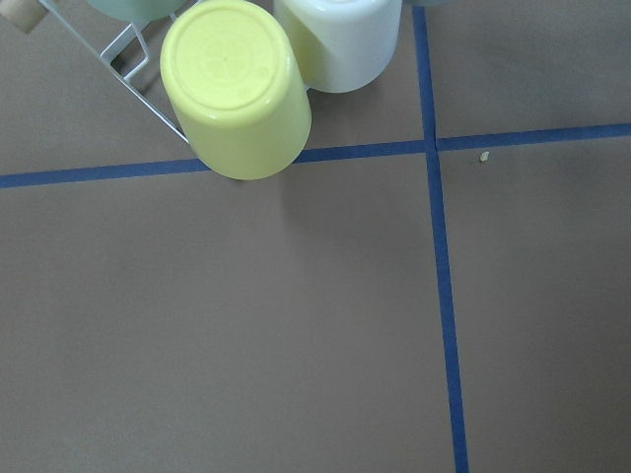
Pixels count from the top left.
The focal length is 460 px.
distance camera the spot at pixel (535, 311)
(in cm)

~34.4 cm.

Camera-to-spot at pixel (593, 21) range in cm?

~35.3 cm.

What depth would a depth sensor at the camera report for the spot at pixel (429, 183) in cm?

~35.0 cm.

